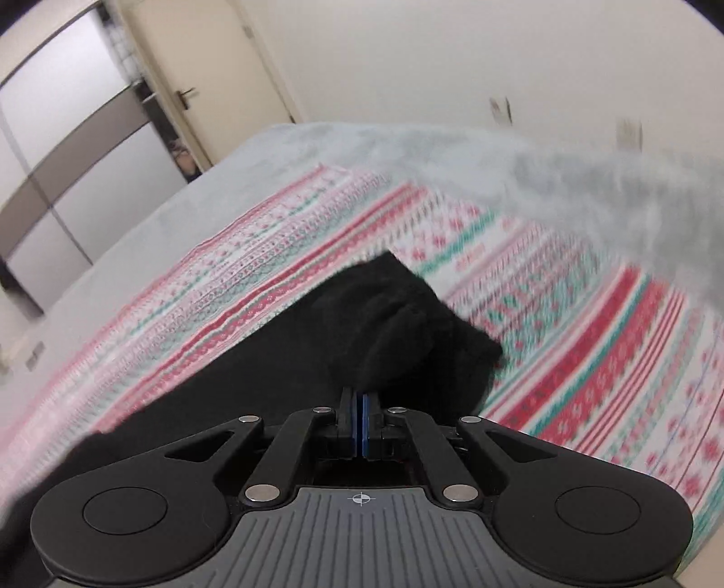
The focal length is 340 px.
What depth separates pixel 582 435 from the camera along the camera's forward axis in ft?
0.516

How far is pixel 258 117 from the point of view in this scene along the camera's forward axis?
219.1 cm

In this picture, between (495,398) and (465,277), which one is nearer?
(495,398)

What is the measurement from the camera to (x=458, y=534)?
45 mm

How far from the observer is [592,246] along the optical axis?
25.3cm

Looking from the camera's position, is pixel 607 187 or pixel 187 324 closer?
pixel 607 187

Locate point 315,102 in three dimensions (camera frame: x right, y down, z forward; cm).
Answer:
(-34.6, -146.1, 201.0)

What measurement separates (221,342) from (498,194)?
37.1cm

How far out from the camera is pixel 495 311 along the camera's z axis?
0.248 metres

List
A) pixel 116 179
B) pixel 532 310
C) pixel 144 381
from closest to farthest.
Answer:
1. pixel 532 310
2. pixel 144 381
3. pixel 116 179

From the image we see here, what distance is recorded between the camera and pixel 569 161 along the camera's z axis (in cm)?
33.9

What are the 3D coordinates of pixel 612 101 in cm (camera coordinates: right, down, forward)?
(70.1, -59.9, 62.3)

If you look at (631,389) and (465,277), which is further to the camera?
(465,277)

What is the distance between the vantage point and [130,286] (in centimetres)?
70.0

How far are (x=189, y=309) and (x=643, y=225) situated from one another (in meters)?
0.584

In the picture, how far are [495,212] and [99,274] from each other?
4.576ft

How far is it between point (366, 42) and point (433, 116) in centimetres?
49.8

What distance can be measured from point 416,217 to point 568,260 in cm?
19.6

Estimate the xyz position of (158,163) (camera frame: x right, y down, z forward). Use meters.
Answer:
(-1.265, -0.911, 1.638)

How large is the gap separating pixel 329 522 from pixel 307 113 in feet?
8.846

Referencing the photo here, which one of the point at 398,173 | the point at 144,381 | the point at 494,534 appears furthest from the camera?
the point at 398,173

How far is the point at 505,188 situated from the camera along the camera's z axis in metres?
0.367

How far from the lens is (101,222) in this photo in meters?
1.583
